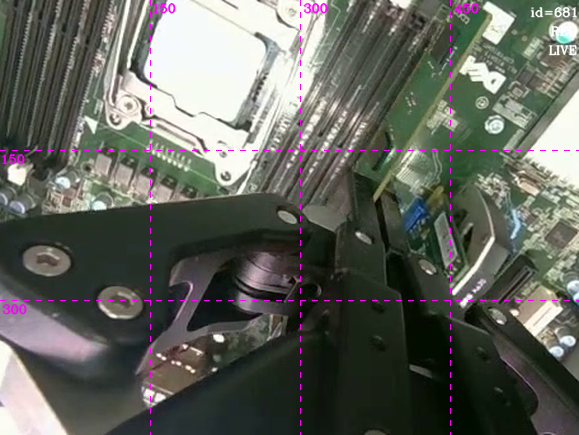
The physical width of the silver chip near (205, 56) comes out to 45 millimeters.
